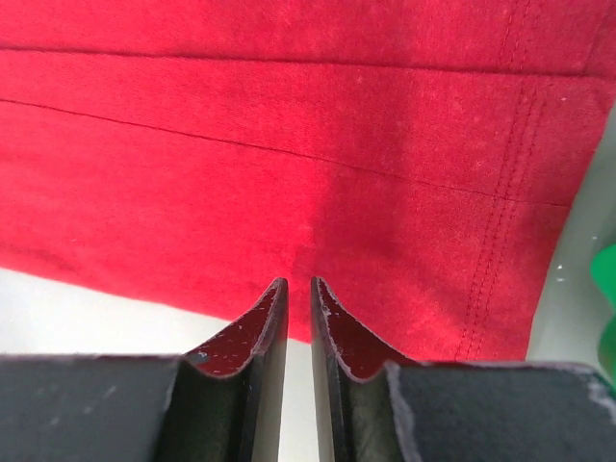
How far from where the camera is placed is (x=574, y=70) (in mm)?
114

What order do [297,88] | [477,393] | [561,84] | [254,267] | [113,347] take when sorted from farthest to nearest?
[113,347] > [254,267] > [297,88] > [561,84] > [477,393]

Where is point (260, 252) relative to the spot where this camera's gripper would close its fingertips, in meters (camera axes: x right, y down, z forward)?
(-0.017, -0.012, 0.016)

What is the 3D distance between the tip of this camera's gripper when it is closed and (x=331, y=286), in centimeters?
2.0

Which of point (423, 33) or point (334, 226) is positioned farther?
point (334, 226)

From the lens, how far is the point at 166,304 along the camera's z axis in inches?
7.47

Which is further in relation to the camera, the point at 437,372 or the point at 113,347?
the point at 113,347

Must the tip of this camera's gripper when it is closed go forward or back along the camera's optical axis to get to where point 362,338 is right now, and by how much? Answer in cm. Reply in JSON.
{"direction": "back", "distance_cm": 6.1}

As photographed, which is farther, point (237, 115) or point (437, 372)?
point (237, 115)

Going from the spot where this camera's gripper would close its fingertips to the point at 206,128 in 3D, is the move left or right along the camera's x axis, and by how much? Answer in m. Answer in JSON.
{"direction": "left", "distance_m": 0.037}

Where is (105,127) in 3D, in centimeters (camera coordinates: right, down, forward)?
(-8.8, -4.6, 16.2)

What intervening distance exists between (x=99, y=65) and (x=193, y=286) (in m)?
0.103

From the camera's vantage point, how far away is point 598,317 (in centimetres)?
14.0

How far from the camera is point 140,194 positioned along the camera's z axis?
170 millimetres

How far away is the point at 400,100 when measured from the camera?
0.129 m

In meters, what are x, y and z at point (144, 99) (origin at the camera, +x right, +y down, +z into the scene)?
(-0.067, -0.055, 0.153)

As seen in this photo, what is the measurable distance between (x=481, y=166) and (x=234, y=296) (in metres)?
0.118

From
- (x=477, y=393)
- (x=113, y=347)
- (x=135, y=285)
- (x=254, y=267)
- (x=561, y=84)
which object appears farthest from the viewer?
(x=113, y=347)

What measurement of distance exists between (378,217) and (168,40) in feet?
0.345

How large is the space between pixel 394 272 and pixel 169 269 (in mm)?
105

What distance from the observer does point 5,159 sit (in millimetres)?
183

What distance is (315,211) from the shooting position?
0.152 m

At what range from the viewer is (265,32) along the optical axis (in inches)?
5.26

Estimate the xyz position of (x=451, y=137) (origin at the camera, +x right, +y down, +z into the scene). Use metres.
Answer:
(0.050, -0.033, 0.129)

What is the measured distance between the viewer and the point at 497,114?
0.404ft

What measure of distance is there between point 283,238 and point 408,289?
5.6 cm
